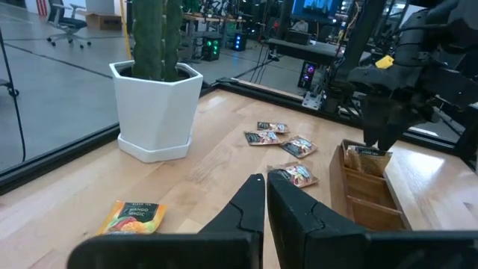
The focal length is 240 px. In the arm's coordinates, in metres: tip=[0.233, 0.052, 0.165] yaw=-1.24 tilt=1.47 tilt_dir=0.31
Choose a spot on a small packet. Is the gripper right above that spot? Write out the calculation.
Small packet: pixel (297, 146)
Where the gripper would land: below the image
Gap right in the image: about 0.144 m
Gap up in the image: about 0.378 m
Image right, in the arm's axes = (cos(yaw), sin(yaw)) = (cos(-1.24), sin(-1.24)) = (0.325, -0.946)
Image up, in the arm's axes = (-sin(yaw), cos(yaw)) = (0.946, 0.325)
Move = gap right * image right + gap up * image up = 0.144 * (0.325, -0.946) + 0.378 * (0.946, 0.325) = (0.404, -0.013) m
Target = tip + move = (0.233, 0.052) + (0.404, -0.013) = (0.637, 0.039) m
Distance to move = sqrt(0.404^2 + (-0.013)^2) = 0.404 m
Lined up (within 0.02 m)? 0.404 >= 0.02, so no
